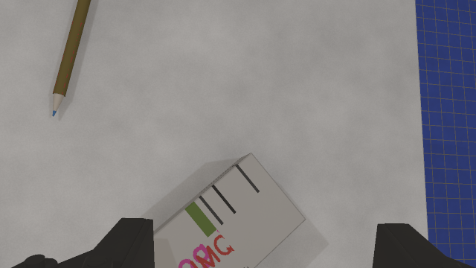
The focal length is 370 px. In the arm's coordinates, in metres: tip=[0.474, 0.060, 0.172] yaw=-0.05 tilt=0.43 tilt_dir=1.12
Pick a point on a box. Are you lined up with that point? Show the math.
Box: pixel (228, 222)
Where the gripper would land: (223, 227)
Error right in the picture ≈ 0.003 m
Error up in the picture ≈ 0.003 m
Picture right, in the arm's axes = (cos(yaw), sin(yaw)) = (cos(-0.05), sin(-0.05)) = (0.999, -0.050)
Picture up, in the arm's axes = (-sin(yaw), cos(yaw)) = (0.050, 0.999)
Move = error right · picture right + error up · picture up = 0.003 · (0.999, -0.050) + 0.003 · (0.050, 0.999) = (0.003, 0.003) m
Target = tip + move = (0.474, 0.060) + (0.003, 0.003) = (0.477, 0.063) m
Distance to move = √(0.003² + 0.003²) = 0.004 m
Lined up (within 0.02 m)? 0.004 < 0.02, so yes
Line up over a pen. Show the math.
Pen: pixel (70, 53)
Where the gripper would land: (223, 227)
Error right in the picture ≈ -0.098 m
Error up in the picture ≈ 0.105 m
Picture right, in the arm's axes = (cos(yaw), sin(yaw)) = (cos(-0.05), sin(-0.05)) = (0.999, -0.050)
Picture up, in the arm's axes = (-sin(yaw), cos(yaw)) = (0.050, 0.999)
Move = error right · picture right + error up · picture up = -0.098 · (0.999, -0.050) + 0.105 · (0.050, 0.999) = (-0.093, 0.110) m
Target = tip + move = (0.474, 0.060) + (-0.093, 0.110) = (0.381, 0.170) m
Distance to move = √((-0.093)² + 0.110²) = 0.144 m
Lined up to begin with (within 0.02 m)? 0.144 ≥ 0.02, so no
